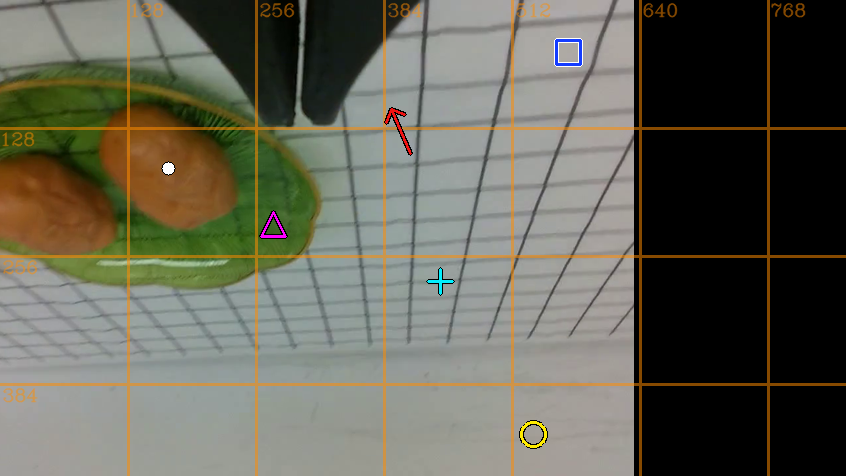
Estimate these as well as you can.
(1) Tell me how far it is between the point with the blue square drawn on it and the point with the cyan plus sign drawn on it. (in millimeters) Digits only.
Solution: 293
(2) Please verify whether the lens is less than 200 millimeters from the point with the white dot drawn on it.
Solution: No
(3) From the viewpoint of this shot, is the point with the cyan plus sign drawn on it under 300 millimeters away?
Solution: No
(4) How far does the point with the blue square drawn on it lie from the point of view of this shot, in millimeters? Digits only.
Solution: 333
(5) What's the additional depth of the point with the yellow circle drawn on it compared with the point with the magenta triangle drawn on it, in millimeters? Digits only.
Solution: 217
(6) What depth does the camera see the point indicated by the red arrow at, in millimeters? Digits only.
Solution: 373
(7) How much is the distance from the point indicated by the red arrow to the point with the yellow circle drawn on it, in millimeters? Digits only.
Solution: 472
